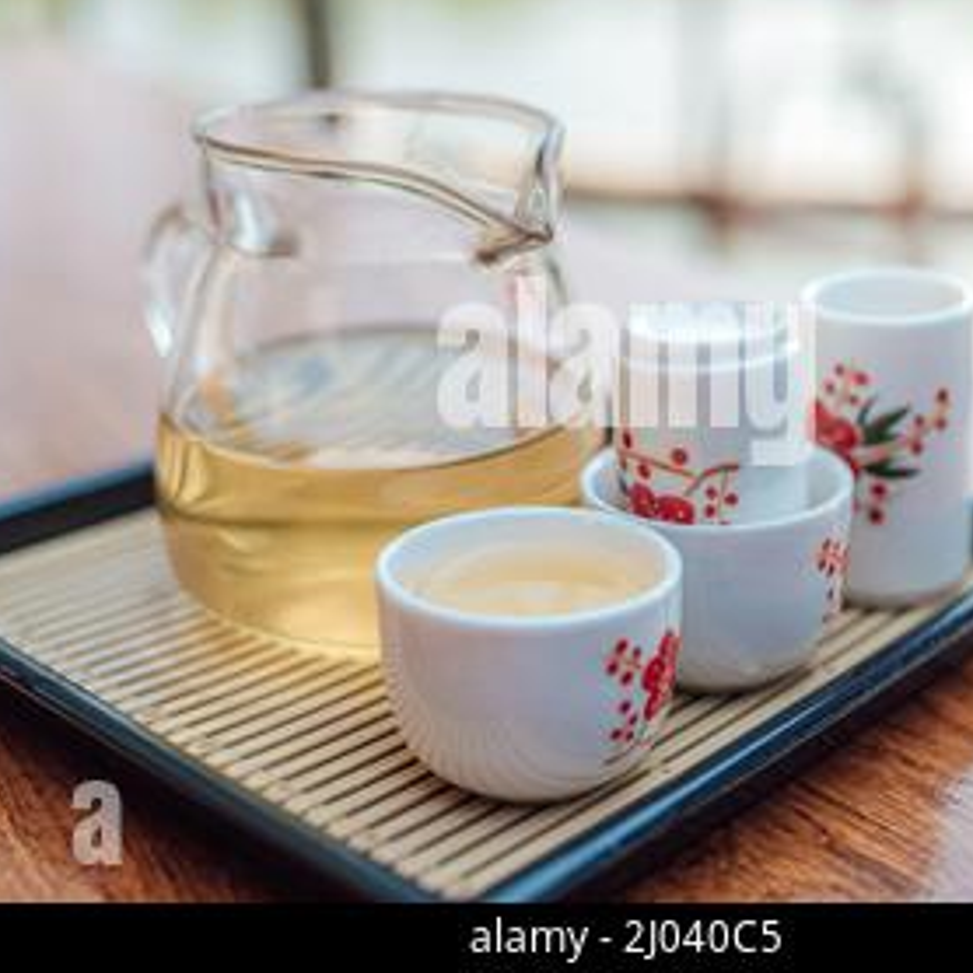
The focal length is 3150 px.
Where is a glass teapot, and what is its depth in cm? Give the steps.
Location: (355, 344)
Opposite edges: (257, 624), (432, 99)
Size in pixels = sqrt((432 - 257)^2 + (624 - 99)^2) = 553 px
Real size: about 11.5 cm
Depth = focal length * real size / size in pixels = 3150 * 11.5 / 553 = 65.5 cm
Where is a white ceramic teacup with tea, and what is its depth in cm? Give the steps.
Location: (530, 645)
Opposite edges: (383, 656), (677, 638)
Size in pixels = sqrt((677 - 383)^2 + (656 - 638)^2) = 295 px
Real size: about 5.3 cm
Depth = focal length * real size / size in pixels = 3150 * 5.3 / 295 = 56.6 cm
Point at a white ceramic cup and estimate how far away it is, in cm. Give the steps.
Location: (897, 421)
Opposite edges: (883, 271), (915, 600)
Size in pixels = sqrt((915 - 883)^2 + (600 - 271)^2) = 331 px
Real size: about 6.8 cm
Depth = focal length * real size / size in pixels = 3150 * 6.8 / 331 = 64.7 cm
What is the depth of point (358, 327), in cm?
67.9
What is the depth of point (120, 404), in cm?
79.4
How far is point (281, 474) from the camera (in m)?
0.629
